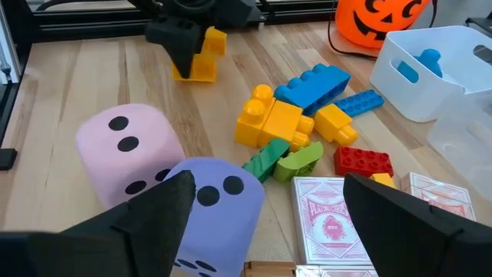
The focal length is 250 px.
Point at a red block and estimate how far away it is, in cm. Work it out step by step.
Position in the image: (361, 161)
Edge pixels: (334, 161), (389, 162)
Apparent size = √((389 - 334)² + (162 - 161)²) = 55 px
True size ≈ 6.6 cm
Depth = focal length × true size / apparent size = 250 × 6.6 / 55 = 30.0 cm
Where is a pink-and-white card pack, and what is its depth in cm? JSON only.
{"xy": [444, 195], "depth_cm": 28.3}
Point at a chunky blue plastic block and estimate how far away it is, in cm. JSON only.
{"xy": [363, 102], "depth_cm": 38.6}
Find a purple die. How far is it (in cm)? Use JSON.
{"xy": [212, 253], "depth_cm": 16.7}
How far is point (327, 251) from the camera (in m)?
0.231
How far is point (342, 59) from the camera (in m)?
0.487
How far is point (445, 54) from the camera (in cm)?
46.8
